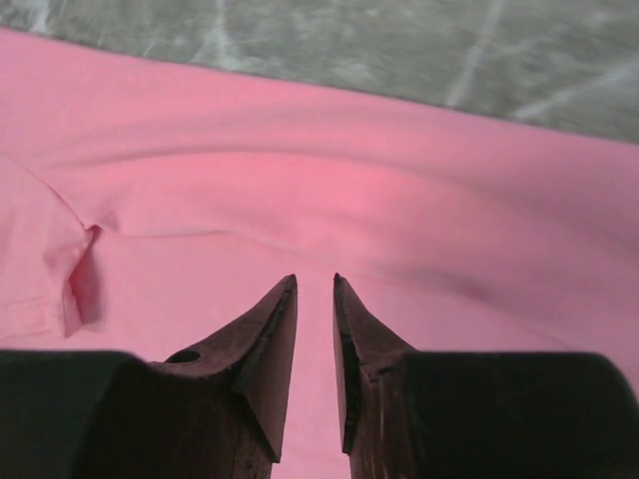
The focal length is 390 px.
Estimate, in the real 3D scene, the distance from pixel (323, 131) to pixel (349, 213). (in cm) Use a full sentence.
The distance from pixel (323, 131) to pixel (349, 213) is 4.6 cm.
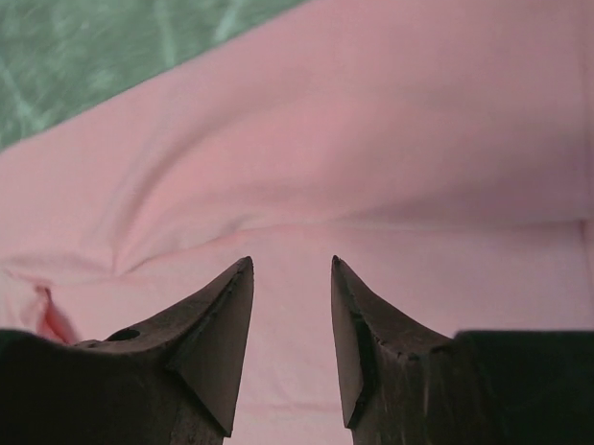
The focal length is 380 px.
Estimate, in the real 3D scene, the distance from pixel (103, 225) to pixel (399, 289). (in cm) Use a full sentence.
The distance from pixel (103, 225) to pixel (399, 289) is 19.8 cm.
